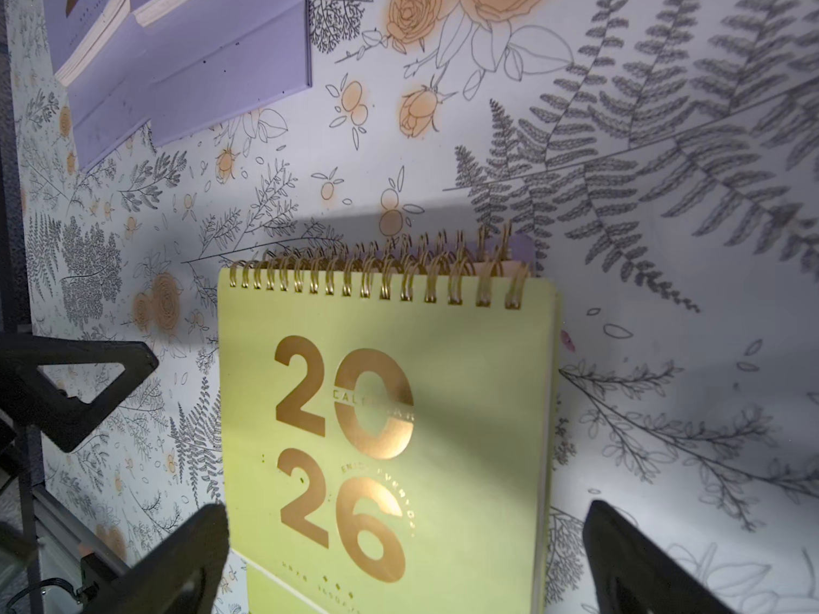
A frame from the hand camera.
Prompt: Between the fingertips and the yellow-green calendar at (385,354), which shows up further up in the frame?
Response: the yellow-green calendar at (385,354)

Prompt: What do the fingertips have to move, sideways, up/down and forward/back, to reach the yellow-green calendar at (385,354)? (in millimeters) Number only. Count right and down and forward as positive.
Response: [-5, -22, +41]

